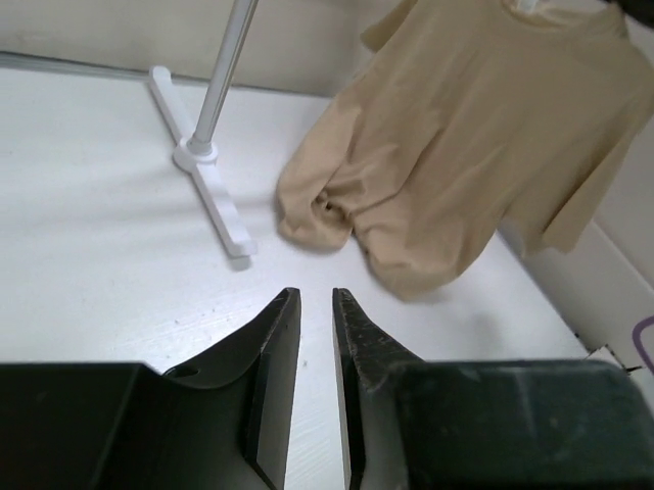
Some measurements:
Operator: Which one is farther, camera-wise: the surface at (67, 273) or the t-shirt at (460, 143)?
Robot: t-shirt at (460, 143)
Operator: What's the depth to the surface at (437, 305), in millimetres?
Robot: 637
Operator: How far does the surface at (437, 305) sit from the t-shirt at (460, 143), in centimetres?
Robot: 26.8
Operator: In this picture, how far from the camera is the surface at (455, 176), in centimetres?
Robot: 66.2
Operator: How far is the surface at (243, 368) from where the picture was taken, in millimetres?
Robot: 75
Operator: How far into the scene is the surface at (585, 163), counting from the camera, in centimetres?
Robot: 52.0
